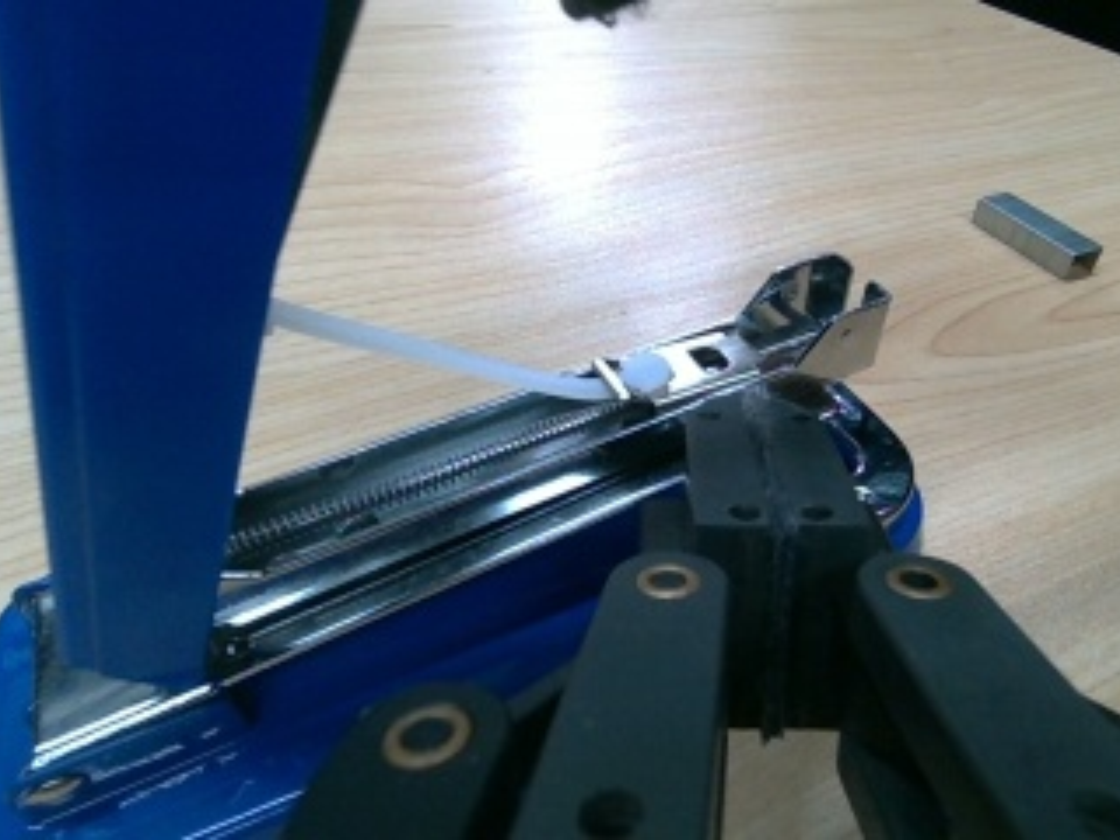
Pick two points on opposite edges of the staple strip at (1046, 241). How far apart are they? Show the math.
Actual size ≈ 3.8 cm
Edges: (978, 200), (1092, 269)
Apparent size = sqrt((1092 - 978)^2 + (269 - 200)^2) = 133 px
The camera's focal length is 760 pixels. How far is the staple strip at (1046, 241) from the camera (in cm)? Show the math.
Depth = focal length * actual size / apparent size = 760 * 3.8 / 133 = 21.7 cm
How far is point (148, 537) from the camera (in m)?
0.069
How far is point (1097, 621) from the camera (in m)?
0.124
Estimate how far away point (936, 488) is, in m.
0.144
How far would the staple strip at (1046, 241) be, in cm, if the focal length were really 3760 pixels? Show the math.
Depth = focal length * actual size / apparent size = 3760 * 3.8 / 133 = 107.4 cm
